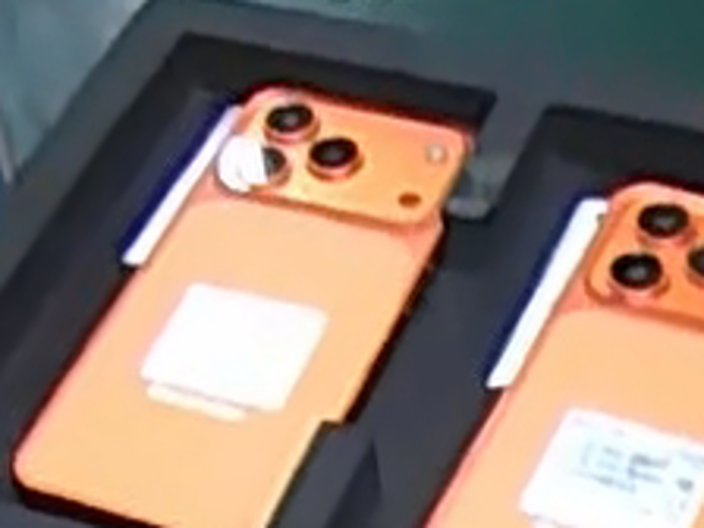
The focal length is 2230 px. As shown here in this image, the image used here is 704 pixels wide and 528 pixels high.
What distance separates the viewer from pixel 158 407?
1.927ft

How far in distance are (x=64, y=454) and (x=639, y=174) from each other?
0.586ft

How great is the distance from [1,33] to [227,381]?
0.21 meters

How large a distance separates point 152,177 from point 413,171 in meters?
0.08

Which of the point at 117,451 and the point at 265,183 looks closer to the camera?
the point at 117,451

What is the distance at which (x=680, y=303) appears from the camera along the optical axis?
1.963 ft

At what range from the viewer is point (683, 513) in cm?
54.9

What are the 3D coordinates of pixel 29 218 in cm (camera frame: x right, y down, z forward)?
(-9.3, -1.3, 64.1)

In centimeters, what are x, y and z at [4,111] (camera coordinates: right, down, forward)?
(-11.1, -4.9, 70.5)

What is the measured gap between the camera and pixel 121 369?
1.960ft

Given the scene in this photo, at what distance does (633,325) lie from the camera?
59.4 centimetres

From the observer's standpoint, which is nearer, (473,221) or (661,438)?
(661,438)

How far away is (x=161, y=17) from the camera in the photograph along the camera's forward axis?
690 mm

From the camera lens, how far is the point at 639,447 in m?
0.56

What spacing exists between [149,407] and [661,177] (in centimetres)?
15.6

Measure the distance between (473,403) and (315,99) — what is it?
121mm

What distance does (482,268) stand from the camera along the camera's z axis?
61.1 centimetres

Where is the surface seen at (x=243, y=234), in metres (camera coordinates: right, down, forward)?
(-0.031, -0.008, 0.631)

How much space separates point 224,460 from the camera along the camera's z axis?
56.9 cm

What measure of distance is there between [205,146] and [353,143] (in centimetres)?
4.4
